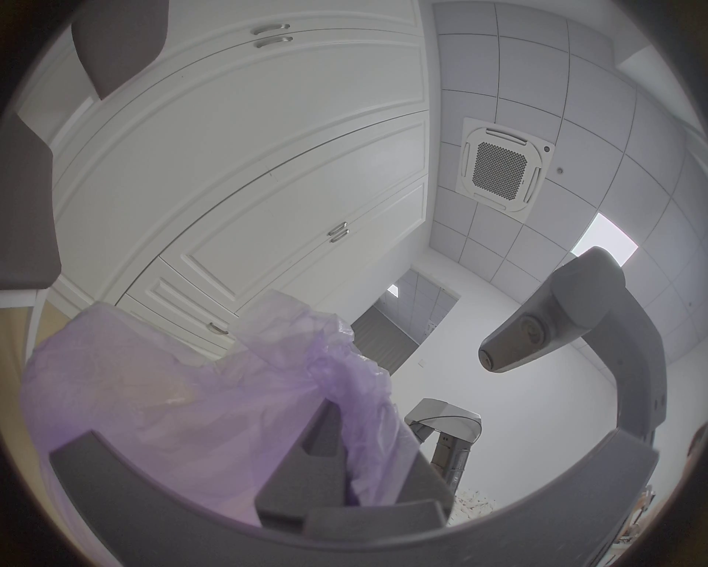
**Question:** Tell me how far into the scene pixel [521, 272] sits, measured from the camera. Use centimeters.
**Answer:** Somewhere near 192.6 cm.

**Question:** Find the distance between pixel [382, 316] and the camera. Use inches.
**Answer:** Estimated at 271.7 in.

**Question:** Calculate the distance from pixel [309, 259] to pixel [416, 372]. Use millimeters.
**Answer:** I'd say 2054 mm.

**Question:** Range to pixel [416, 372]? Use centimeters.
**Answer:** Around 220.4 cm.

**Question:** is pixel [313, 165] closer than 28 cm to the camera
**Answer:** no

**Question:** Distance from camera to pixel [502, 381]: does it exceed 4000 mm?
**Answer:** no

